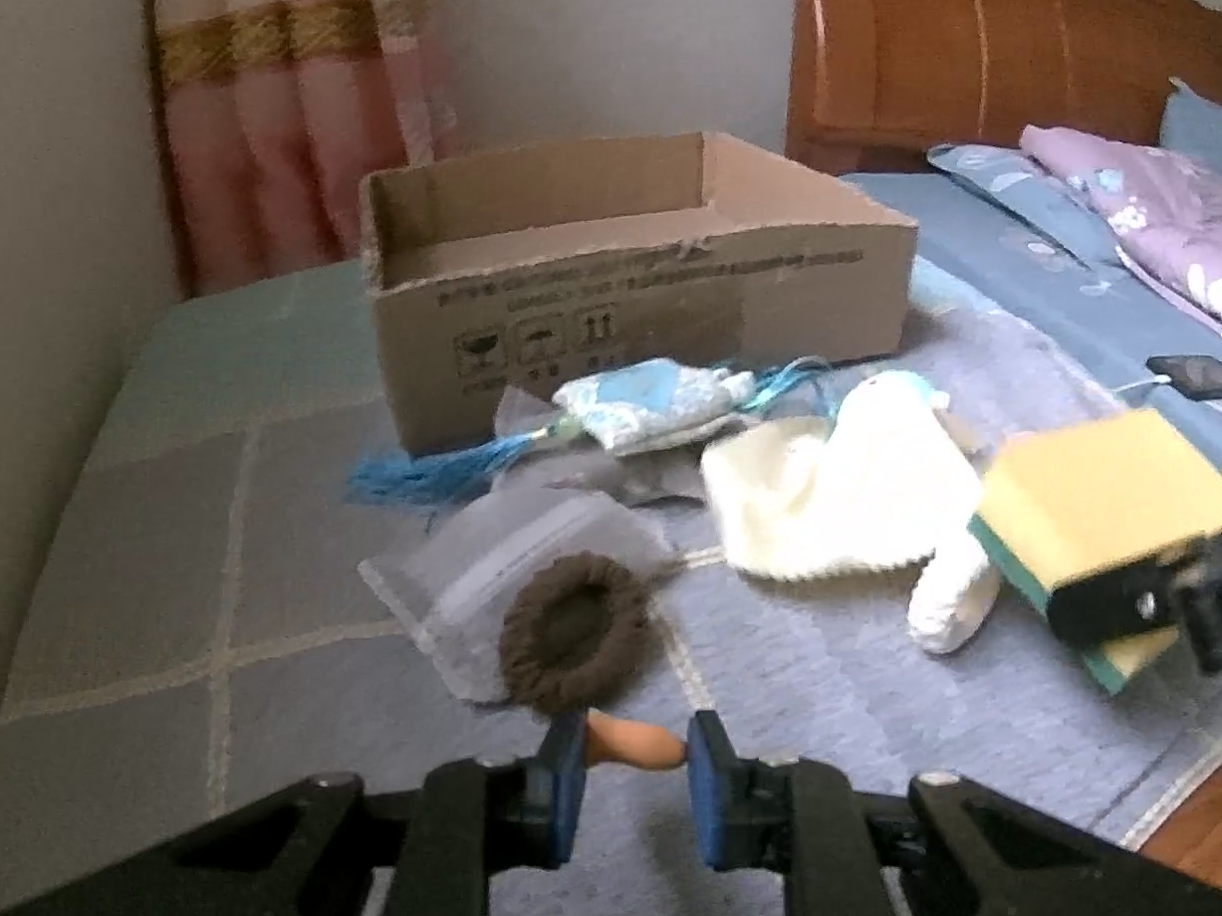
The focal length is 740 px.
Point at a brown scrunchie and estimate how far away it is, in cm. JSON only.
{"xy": [573, 628], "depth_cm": 21.6}
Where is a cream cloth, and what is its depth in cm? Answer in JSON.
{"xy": [827, 489], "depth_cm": 25.4}
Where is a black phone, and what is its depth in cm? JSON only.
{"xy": [1202, 375], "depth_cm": 63.1}
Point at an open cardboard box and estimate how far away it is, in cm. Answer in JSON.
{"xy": [636, 278], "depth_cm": 28.5}
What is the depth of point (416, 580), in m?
0.22
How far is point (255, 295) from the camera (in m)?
0.45
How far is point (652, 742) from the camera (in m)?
0.15
